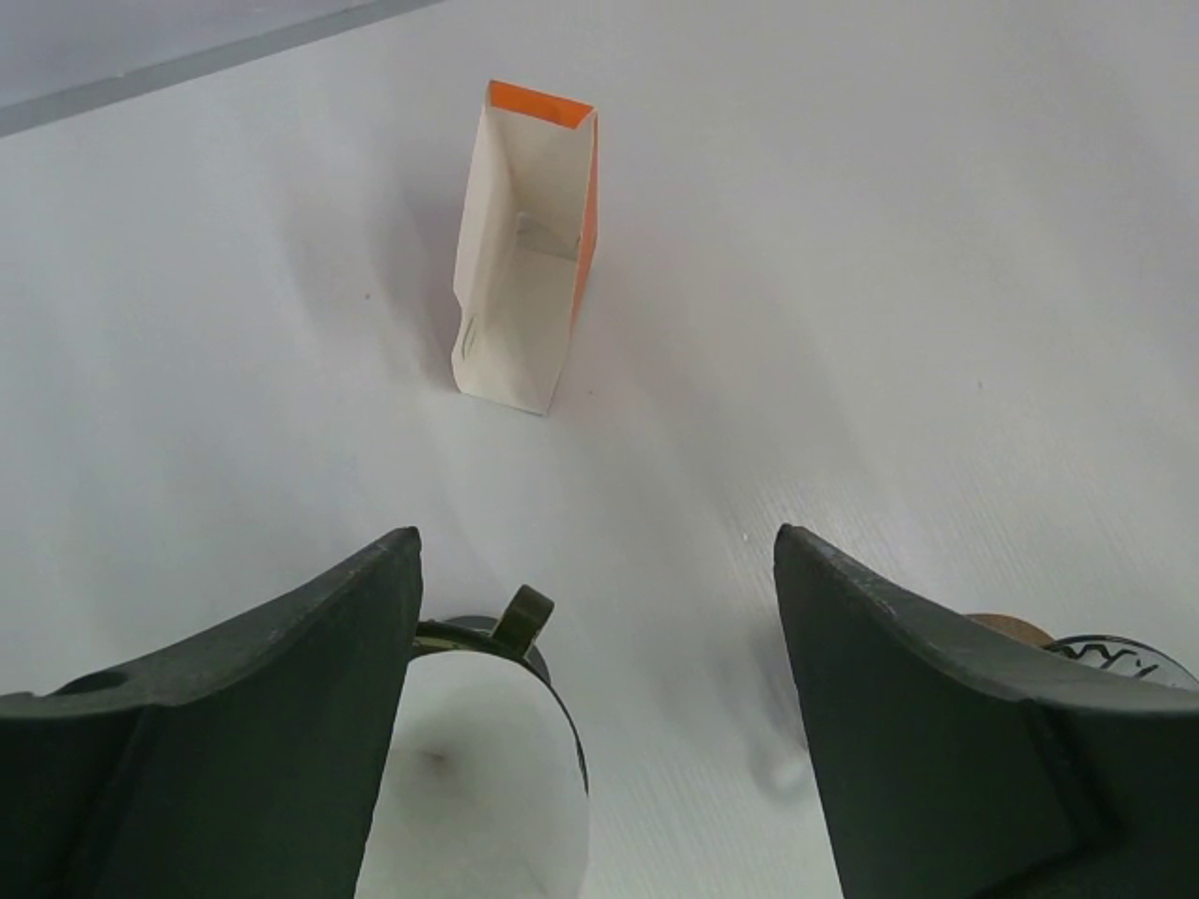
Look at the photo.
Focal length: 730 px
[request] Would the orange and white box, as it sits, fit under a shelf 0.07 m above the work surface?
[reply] No
